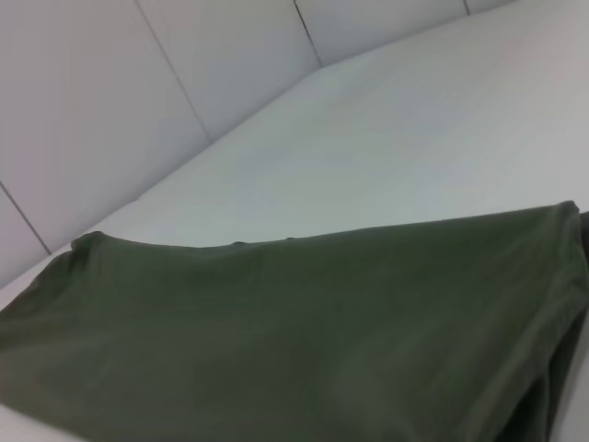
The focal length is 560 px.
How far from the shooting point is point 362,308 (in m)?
0.346

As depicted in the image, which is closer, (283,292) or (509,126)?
(283,292)

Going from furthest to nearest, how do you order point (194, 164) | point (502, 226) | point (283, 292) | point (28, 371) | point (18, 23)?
point (194, 164)
point (18, 23)
point (28, 371)
point (283, 292)
point (502, 226)

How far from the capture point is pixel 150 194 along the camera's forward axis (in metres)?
0.938

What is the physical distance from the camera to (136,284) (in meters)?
0.559

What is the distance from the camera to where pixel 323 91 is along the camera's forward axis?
3.503ft

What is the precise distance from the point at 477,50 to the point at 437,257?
0.548m

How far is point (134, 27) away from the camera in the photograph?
3.268 feet

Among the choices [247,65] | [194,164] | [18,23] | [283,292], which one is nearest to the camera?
[283,292]

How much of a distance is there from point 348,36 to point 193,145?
426 millimetres

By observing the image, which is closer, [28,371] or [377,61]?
[28,371]

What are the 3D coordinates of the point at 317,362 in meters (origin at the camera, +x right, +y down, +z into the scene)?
(0.010, 0.079, 0.318)

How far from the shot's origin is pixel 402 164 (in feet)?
1.762

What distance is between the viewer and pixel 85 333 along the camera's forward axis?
1.662 ft

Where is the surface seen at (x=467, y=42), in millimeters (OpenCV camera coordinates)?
(261, -281, 873)

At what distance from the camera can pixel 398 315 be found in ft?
1.056

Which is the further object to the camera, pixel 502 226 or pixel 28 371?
pixel 28 371

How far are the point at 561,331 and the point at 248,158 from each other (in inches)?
25.52

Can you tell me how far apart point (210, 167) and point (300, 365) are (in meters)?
0.650

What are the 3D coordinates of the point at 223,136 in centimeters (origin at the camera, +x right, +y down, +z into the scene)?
(-15.6, -17.6, 113.2)

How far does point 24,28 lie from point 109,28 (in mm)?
145

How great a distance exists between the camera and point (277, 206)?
1.942 feet

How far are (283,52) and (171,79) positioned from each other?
0.314 meters
